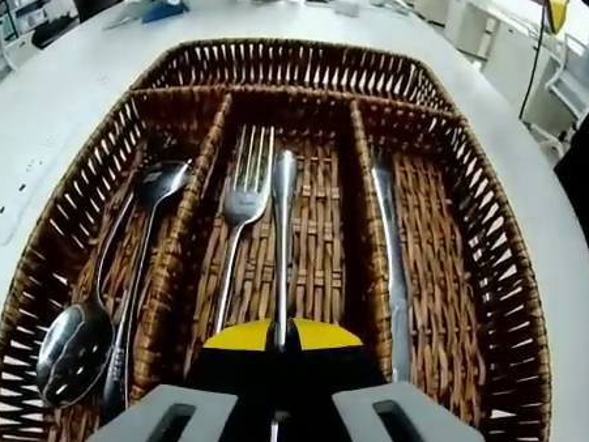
camera-to-surface at (158, 326) distance	9 centimetres
the surface at (303, 250) / the surface at (158, 326) distance	9 centimetres
range to the surface at (327, 275)	15 centimetres
the surface at (255, 283) distance from lens	14 centimetres
direct distance the surface at (327, 275)–the surface at (432, 386)	9 centimetres
the surface at (432, 386) z distance from camera	11 centimetres
camera range to the surface at (303, 250)	15 centimetres
depth at the surface at (382, 270)	10 centimetres
